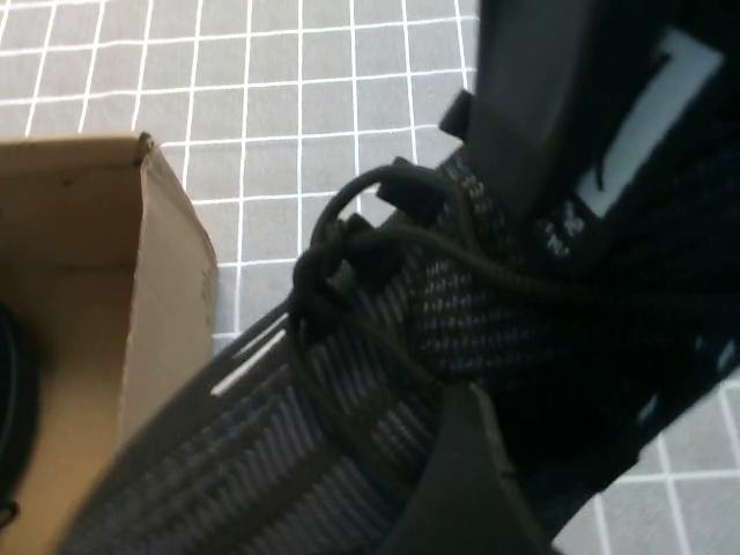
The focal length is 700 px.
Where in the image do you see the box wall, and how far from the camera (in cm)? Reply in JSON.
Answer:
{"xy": [69, 267], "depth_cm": 43.9}

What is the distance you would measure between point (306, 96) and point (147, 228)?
8.34 inches

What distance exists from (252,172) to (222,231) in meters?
0.047

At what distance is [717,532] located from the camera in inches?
14.02

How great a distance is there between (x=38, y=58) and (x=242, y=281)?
0.816 feet

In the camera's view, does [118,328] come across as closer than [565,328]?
No

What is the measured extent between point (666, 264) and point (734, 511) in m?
0.295

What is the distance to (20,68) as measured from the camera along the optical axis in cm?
51.7

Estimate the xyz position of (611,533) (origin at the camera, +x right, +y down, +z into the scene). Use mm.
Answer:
(125, 122, 360)

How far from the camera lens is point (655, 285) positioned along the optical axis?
0.411 ft

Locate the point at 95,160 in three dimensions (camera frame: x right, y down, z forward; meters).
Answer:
(-0.129, -0.063, 0.336)

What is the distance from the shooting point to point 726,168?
119mm

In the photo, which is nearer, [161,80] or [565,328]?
[565,328]

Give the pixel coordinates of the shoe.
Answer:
(347, 382)

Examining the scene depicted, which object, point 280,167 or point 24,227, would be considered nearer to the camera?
point 24,227

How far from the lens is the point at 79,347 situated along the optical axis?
421 mm

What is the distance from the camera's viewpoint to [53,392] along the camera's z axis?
411mm

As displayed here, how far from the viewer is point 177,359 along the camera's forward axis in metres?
0.344

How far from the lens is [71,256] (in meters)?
0.428
